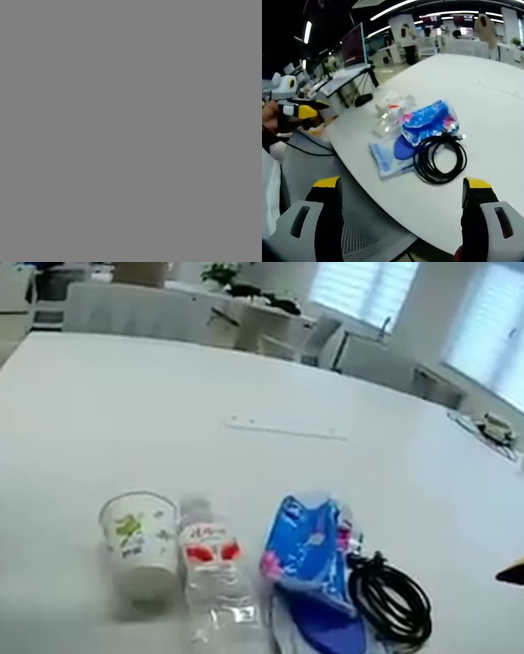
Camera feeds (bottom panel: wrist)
Comparing the blue patterned plastic pouch seen at column 313, row 562 and the white round tabletop seen at column 273, row 454, the more distant object is the white round tabletop.
Comparing the spot at pixel column 393, row 419 and the red-and-white label seen at column 208, row 551, the more distant object is the spot at pixel column 393, row 419.
Comparing the spot at pixel column 285, row 347 and the spot at pixel column 509, row 454, the more distant object is the spot at pixel column 285, row 347.
Comparing the spot at pixel column 521, row 412 and the spot at pixel column 318, row 338, the more distant object is the spot at pixel column 318, row 338.
Comparing the spot at pixel column 122, row 354 and the spot at pixel column 411, row 376, the more distant object is the spot at pixel column 411, row 376.
